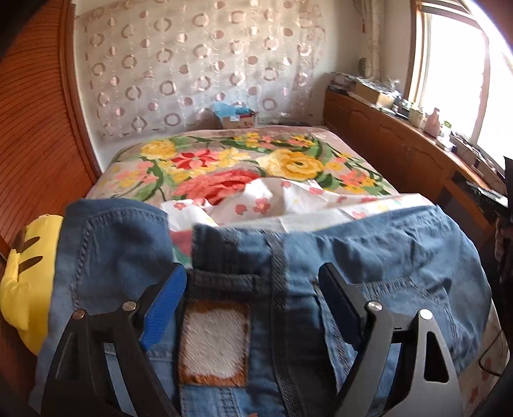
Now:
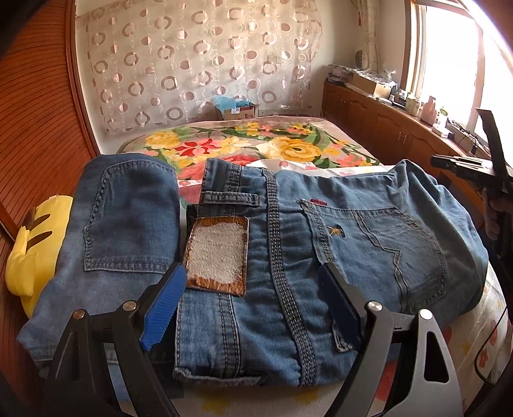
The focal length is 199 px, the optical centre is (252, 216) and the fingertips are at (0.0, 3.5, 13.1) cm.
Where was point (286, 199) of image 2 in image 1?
[297, 276]
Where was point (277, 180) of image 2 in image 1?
[285, 249]
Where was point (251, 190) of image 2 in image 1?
[251, 268]
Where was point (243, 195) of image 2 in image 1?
[241, 279]
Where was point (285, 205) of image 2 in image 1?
[295, 287]
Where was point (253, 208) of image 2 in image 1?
[254, 294]
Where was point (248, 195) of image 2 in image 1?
[247, 278]
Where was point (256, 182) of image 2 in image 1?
[257, 258]
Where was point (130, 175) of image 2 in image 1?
[115, 228]
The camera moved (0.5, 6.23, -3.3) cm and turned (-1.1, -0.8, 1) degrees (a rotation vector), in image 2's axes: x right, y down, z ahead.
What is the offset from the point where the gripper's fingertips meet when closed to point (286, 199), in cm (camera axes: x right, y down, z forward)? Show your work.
Match in image 1: (297, 276)
Lens distortion: small
With the camera's turn undone = (297, 276) rotated by (1.1, 0.8, -1) degrees = (301, 271)
Disparity in y = 271 − 199 = 72 px
Pixels from centre = 271 − 216 = 55 px
Depth = (focal length × move down − pixels from centre × move ahead) / disparity = (199 × 6.23 − 55 × (-3.3)) / 72 = (1239.77 − (-181.5)) / 72 = 1421.27 / 72 = 19.7 cm
Right of the camera = (x − centre x) × depth / focal length = (286 − 252) × 19.7 / 199 = 3.4 cm
Down from the camera = (y − centre y) × depth / focal length = (199 − 216) × 19.7 / 199 = -1.7 cm
From the fingertips = (right, down, depth) − fingertips = (3.4, -1.7, 19.7) − (0.0, 3.5, 13.1) = (3.4, -5.2, 6.6) cm
If I closed now, would that point be between the fingertips? no
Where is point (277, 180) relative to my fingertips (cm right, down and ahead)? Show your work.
Match in image 1: (285, 249)
Lens distortion: small
With the camera's turn undone = (285, 249) rotated by (1.1, 0.8, -1) degrees = (288, 245)
Disparity in y = 245 − 180 = 65 px
Pixels from centre = 245 − 216 = 29 px
Depth = (focal length × move down − pixels from centre × move ahead) / disparity = (199 × 6.23 − 29 × (-3.3)) / 65 = (1239.77 − (-95.7)) / 65 = 1335.47 / 65 = 20.5 cm
Right of the camera = (x − centre x) × depth / focal length = (277 − 252) × 20.5 / 199 = 2.6 cm
Down from the camera = (y − centre y) × depth / focal length = (180 − 216) × 20.5 / 199 = -3.7 cm
From the fingertips = (right, down, depth) − fingertips = (2.6, -3.7, 20.5) − (0.0, 3.5, 13.1) = (2.6, -7.2, 7.4) cm
If I closed now, would that point be between the fingertips? no
